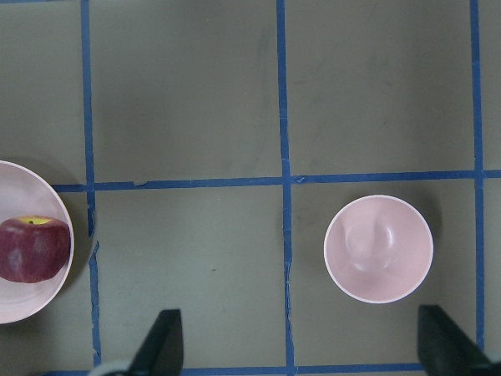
I'm aiming for the apple: left or right from here? -> left
If we only count the gripper's forward direction, how far is the apple from the fingertips? (Unit: inches) Write numbers in words. -> ten inches
